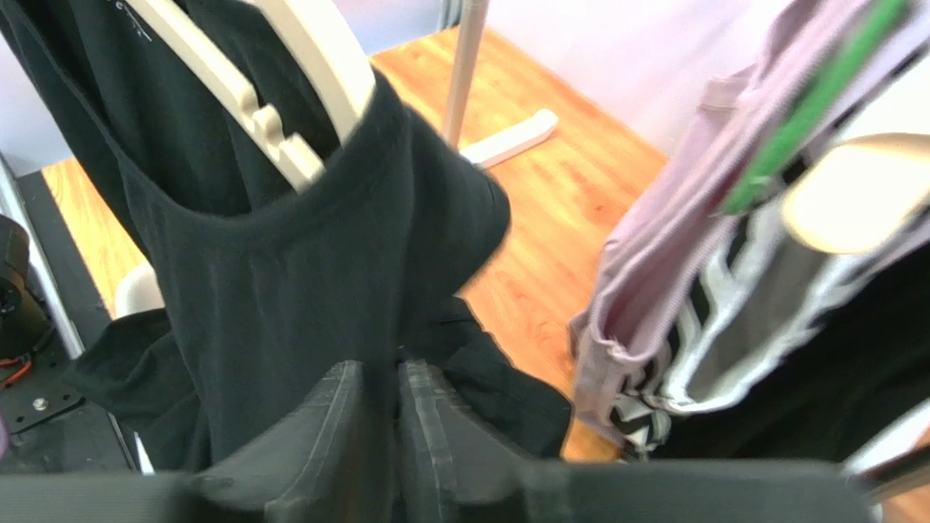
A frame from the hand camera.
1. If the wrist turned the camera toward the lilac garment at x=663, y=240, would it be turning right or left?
Right.
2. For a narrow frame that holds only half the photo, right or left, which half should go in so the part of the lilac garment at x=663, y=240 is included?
Right.
